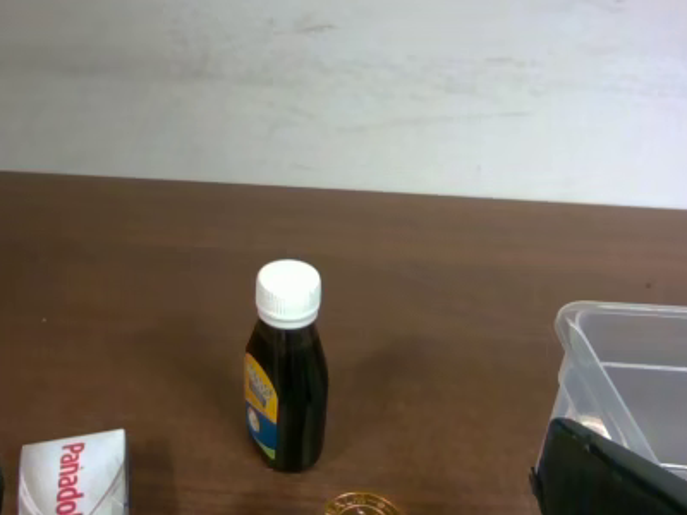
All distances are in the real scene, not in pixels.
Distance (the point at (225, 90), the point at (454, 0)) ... 24.1 cm.
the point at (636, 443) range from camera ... 20.7 cm.
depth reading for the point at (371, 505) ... 22.4 cm.
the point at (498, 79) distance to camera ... 57.7 cm.
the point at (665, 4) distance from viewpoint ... 54.4 cm.
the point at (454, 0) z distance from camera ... 54.1 cm.
